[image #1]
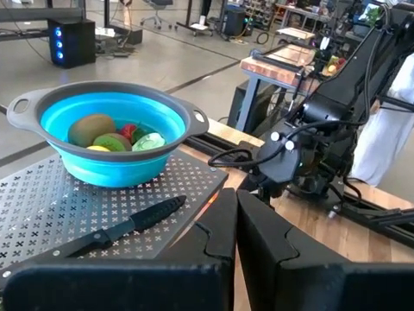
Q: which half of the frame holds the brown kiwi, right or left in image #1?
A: left
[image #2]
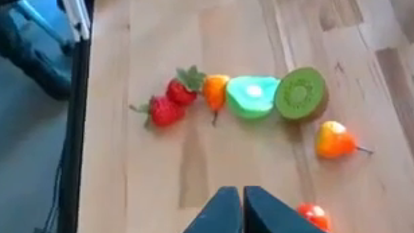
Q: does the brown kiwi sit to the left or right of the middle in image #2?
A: right
